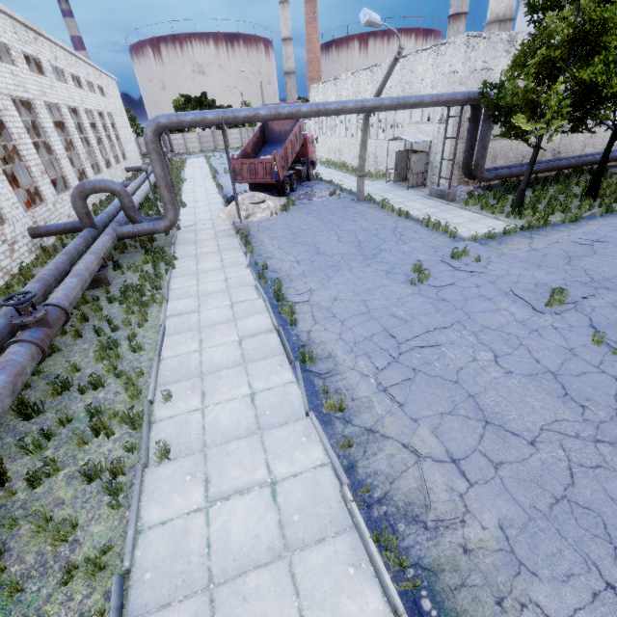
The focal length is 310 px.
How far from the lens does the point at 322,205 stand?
1958 cm

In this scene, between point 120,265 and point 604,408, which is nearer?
point 604,408

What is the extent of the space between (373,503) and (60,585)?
165 inches

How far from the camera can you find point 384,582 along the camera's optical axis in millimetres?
3695

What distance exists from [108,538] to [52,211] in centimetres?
1994

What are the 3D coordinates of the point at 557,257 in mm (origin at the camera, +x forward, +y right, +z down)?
(10945, 8842, -1796)

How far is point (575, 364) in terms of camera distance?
259 inches

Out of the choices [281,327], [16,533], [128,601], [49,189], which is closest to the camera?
[128,601]

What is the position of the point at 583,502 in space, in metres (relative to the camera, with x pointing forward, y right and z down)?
(4.35, 3.88, 2.74)

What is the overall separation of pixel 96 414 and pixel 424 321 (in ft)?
25.6

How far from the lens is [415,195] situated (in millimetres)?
20172

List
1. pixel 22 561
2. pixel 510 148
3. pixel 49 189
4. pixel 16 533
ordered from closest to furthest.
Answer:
pixel 22 561 → pixel 16 533 → pixel 49 189 → pixel 510 148

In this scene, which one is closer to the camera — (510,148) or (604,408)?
(604,408)

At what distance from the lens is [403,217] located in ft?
53.4

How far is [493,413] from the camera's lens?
5.71 m

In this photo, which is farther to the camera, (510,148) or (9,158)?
(510,148)

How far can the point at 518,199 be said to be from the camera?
1498cm

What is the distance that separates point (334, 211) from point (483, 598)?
56.6 feet

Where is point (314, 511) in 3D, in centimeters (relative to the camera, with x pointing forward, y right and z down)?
(451, 9, 297)

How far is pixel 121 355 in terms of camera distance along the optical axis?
7984 mm

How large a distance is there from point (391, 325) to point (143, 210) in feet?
64.0

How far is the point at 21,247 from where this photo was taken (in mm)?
14242

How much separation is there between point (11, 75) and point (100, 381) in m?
20.8
